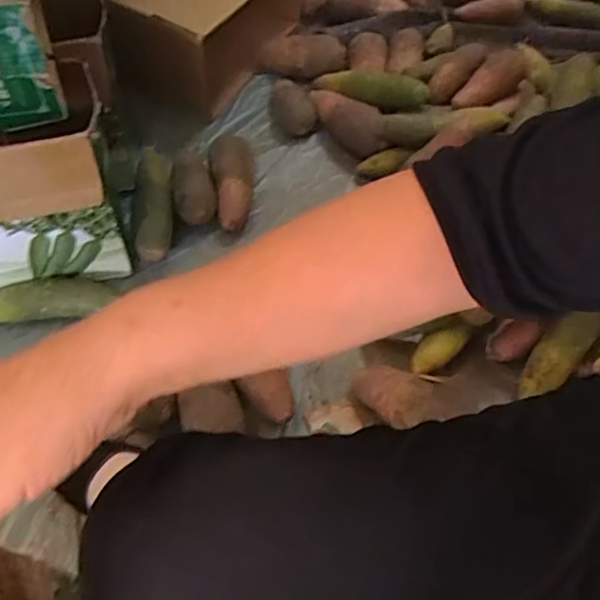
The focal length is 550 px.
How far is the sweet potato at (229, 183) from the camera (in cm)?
86.7
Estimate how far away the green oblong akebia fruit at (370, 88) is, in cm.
96.6
